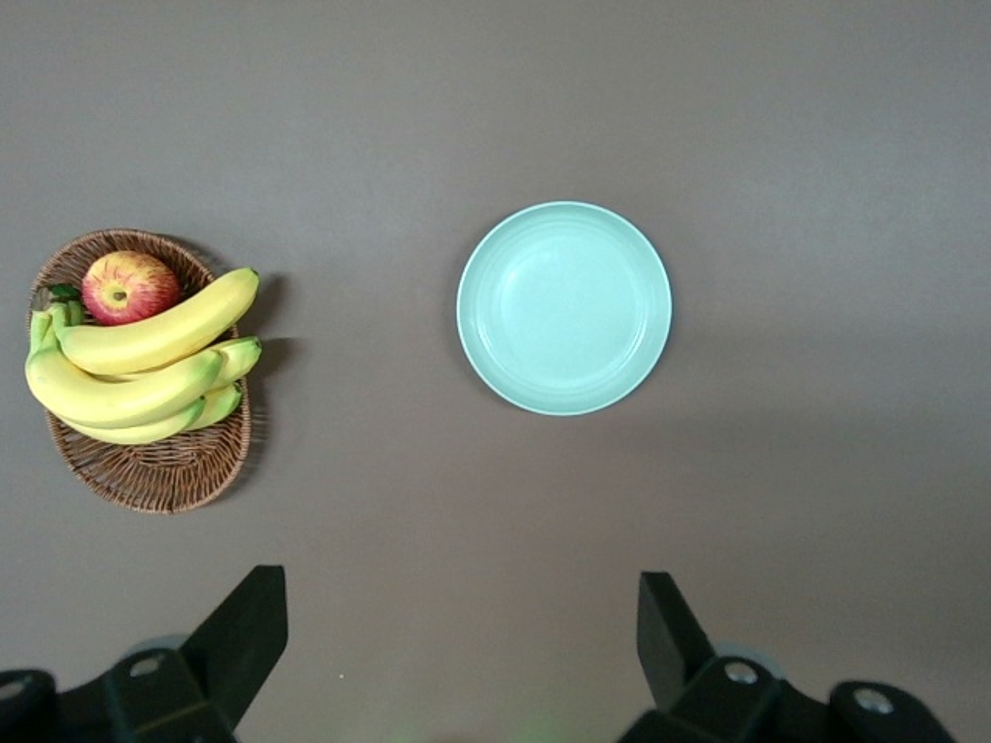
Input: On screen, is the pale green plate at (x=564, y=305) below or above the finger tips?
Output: above
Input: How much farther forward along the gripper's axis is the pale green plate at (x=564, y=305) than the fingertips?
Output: 42.5 cm
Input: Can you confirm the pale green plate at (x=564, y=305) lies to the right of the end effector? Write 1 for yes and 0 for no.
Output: 1
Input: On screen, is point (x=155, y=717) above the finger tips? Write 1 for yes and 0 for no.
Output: 0
